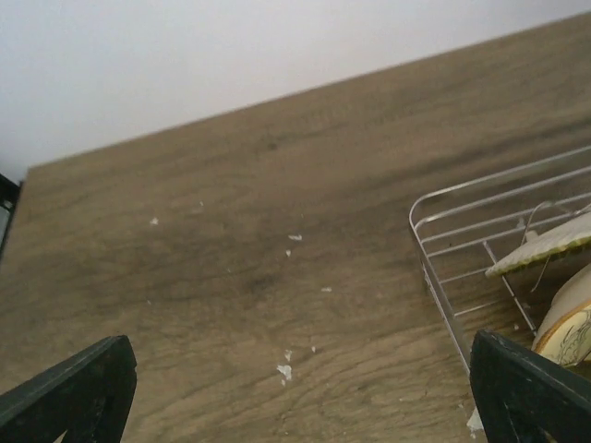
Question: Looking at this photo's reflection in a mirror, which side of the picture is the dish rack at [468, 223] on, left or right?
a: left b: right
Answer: a

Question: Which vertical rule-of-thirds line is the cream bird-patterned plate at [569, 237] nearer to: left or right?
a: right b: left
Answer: a

